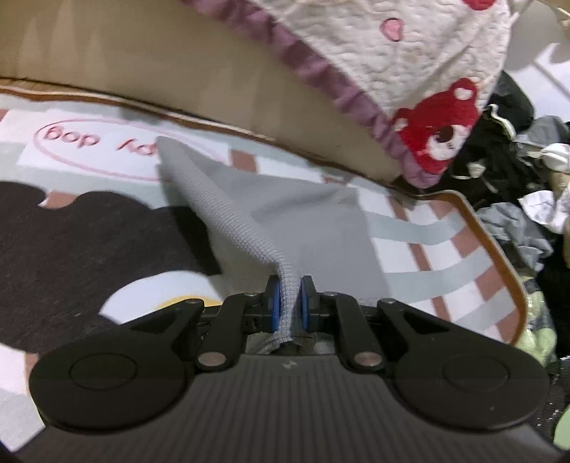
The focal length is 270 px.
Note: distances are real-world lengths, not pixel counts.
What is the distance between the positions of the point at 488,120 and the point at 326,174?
47.1cm

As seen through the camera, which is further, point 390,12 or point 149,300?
point 390,12

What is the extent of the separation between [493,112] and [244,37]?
2.110 ft

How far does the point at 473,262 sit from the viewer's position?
547 mm

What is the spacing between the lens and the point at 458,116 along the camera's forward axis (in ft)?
1.380

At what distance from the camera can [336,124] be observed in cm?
44.0

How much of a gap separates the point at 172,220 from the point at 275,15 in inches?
11.28

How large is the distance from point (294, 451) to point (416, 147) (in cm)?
56.2

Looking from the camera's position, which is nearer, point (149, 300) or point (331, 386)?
point (331, 386)

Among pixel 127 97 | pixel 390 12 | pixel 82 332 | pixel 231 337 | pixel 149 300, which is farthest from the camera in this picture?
pixel 127 97

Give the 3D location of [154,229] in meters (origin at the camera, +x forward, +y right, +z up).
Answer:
(0.258, -0.141, -0.003)

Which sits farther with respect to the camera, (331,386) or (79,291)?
(79,291)

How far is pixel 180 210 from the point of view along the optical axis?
0.287 metres

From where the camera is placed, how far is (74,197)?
0.216 meters

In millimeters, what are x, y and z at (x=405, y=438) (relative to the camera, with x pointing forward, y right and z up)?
(35, 22, -40)

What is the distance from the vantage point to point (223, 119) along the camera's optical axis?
15.85 inches

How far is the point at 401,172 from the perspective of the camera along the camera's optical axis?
54.9cm

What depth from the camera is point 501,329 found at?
43.2cm

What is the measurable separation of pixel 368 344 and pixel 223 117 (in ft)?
1.351

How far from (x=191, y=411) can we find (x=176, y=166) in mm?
226

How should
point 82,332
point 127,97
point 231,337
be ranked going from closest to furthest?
point 231,337 → point 82,332 → point 127,97

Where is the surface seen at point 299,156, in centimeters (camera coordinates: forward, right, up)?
(49.4, 2.1, 13.2)

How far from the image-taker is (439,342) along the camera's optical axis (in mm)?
62
